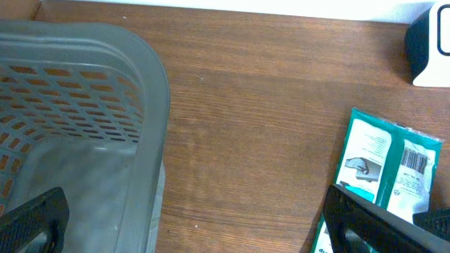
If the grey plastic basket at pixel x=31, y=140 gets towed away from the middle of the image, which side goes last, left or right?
right
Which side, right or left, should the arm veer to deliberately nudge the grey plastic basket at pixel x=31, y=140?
left
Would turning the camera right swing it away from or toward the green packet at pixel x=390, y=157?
toward
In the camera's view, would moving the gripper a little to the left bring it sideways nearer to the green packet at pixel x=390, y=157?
no
